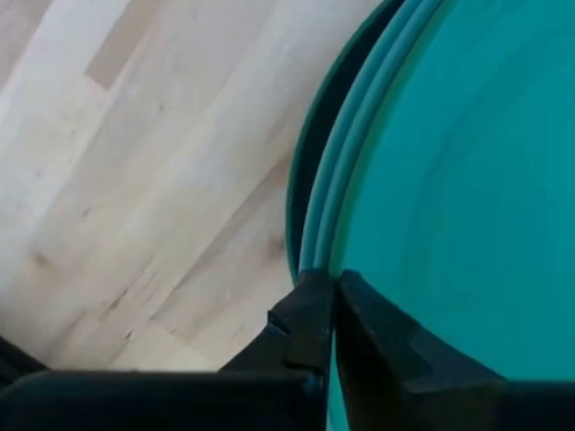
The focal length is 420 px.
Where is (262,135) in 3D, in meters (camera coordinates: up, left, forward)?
(0.040, 0.013, 0.210)

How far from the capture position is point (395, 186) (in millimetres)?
122

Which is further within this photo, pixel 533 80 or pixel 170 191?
pixel 170 191

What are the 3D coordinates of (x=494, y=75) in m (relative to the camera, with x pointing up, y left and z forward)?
(0.040, -0.059, 0.122)

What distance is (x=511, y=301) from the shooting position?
0.144 metres

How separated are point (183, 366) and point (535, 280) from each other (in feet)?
0.630

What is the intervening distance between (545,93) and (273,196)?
127 millimetres

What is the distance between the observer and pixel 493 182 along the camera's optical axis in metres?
0.133

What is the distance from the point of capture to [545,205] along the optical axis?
5.43 inches

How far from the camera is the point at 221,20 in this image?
196mm

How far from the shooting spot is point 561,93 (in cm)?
13.0

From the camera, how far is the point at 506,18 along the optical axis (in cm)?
11.6

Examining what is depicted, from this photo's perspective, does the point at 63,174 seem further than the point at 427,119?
Yes

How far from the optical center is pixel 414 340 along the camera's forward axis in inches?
2.72

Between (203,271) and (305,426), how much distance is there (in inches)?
7.94

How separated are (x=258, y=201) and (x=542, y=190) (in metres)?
0.128

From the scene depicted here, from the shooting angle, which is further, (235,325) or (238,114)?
(235,325)

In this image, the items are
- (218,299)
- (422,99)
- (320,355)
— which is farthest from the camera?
(218,299)

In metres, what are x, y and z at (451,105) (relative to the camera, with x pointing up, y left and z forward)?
(0.031, -0.046, 0.120)

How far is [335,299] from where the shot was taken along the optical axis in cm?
8.8

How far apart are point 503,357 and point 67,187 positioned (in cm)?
21.3

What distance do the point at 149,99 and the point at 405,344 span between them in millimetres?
181

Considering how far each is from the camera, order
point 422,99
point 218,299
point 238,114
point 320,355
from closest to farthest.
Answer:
point 320,355
point 422,99
point 238,114
point 218,299
